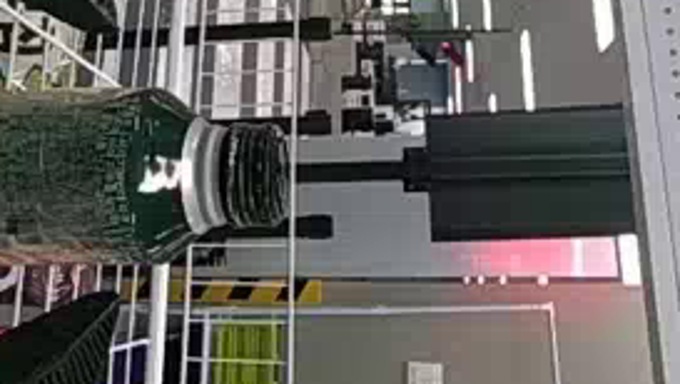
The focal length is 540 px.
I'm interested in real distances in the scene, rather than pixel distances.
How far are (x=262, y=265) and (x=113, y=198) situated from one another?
196.4cm

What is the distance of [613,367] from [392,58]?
299.46 inches

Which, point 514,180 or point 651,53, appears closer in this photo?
point 651,53

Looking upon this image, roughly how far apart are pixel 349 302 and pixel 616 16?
173.1 centimetres

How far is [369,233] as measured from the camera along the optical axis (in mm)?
2058

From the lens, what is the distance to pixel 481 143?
1.336 m

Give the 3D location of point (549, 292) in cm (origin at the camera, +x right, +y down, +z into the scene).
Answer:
(74.1, 35.6, 195.2)

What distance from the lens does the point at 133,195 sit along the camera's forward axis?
17.0cm

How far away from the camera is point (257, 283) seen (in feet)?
6.672

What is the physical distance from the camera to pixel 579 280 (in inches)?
77.15

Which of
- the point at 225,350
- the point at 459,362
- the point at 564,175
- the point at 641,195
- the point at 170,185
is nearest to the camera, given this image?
the point at 170,185

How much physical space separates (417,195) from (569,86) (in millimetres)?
3364

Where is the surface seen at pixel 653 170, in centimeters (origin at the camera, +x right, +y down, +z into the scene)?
(21.5, -1.5, 37.3)

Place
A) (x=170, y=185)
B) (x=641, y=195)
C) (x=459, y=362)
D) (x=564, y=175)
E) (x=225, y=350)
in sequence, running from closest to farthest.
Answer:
(x=170, y=185) < (x=641, y=195) < (x=564, y=175) < (x=225, y=350) < (x=459, y=362)

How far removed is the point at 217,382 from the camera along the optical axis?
167.3cm

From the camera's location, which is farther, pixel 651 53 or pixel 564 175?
pixel 564 175

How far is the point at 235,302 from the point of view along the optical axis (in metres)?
2.035

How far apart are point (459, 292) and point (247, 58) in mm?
2298

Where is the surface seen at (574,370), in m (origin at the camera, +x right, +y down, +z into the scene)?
(0.801, 0.608, 1.899)

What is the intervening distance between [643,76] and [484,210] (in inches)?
39.01

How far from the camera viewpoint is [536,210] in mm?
1342

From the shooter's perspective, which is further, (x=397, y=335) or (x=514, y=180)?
(x=397, y=335)

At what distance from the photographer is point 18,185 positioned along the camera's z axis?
17.1 cm
